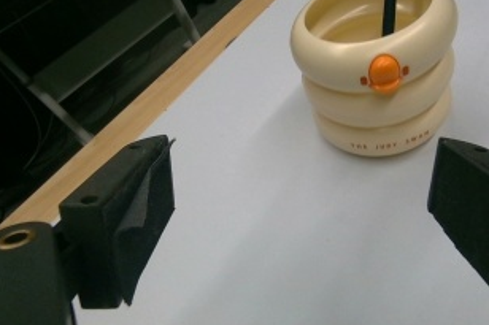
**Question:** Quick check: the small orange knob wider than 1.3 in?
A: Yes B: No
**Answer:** B

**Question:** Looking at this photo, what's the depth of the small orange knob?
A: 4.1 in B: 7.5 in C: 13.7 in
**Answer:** B

